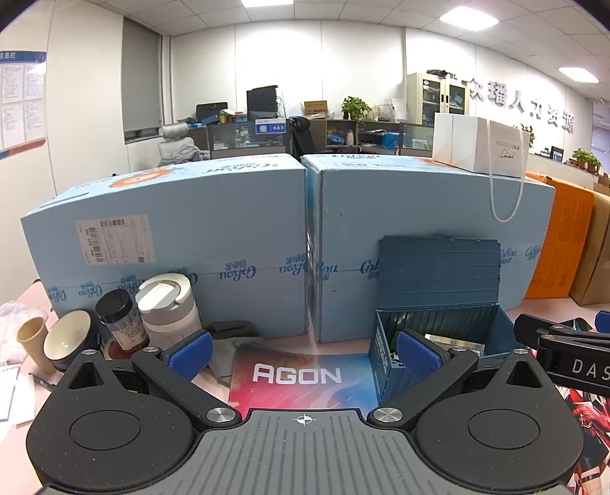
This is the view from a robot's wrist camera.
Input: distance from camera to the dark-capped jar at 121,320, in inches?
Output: about 12.8in
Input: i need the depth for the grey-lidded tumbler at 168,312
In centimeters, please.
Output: about 32.2cm
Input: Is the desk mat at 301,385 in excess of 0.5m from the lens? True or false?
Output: false
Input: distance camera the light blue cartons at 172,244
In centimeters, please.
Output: about 36.8cm
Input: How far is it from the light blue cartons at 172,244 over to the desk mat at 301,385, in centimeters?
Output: about 27.3cm
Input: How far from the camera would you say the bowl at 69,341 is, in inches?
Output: about 14.1in
